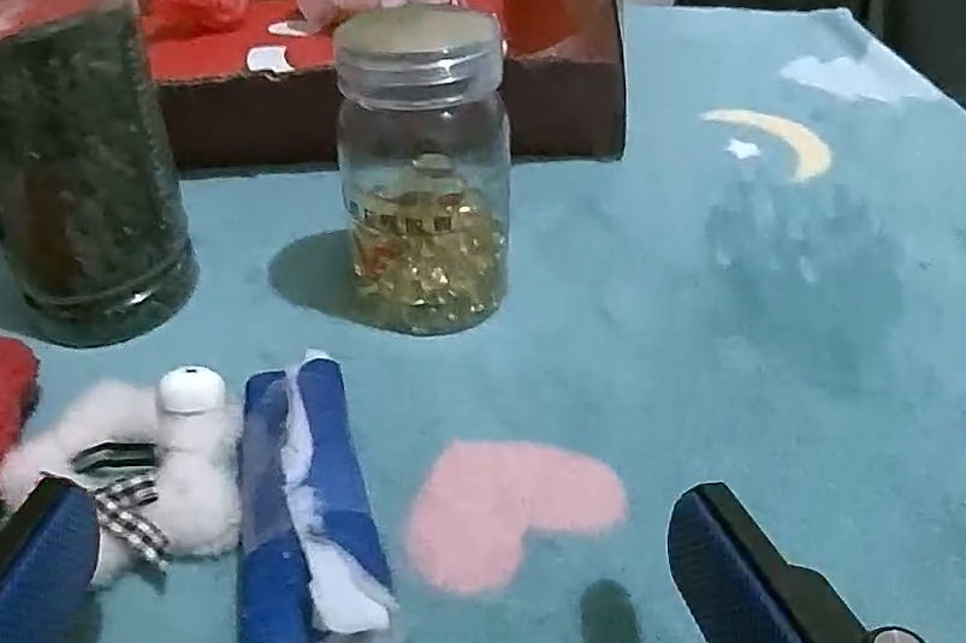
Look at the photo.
Operator: Could you work out the distance between the blue roll at (314,515) and the tall dark jar at (61,118), in mm? Roughly is fine. Don't use digits.
Robot: One hundred nine millimetres
Operator: What width must the gripper clear to close on the small jar at (422,190), in mm? Roughly is fine. Don't use digits.
Robot: Forty-two millimetres
Operator: How much does the small jar at (422,190) measure along its longest side, in mm? Roughly is fine. Don't use digits.
Robot: Eighty-three millimetres
Operator: Does the small jar at (422,190) or the white plush sit farther from the camera?
Robot: The small jar
Operator: What is the distance between the camera and the tall dark jar at (61,118), in mm? Roughly is fine. Don't use digits.
Robot: One hundred sixty-two millimetres
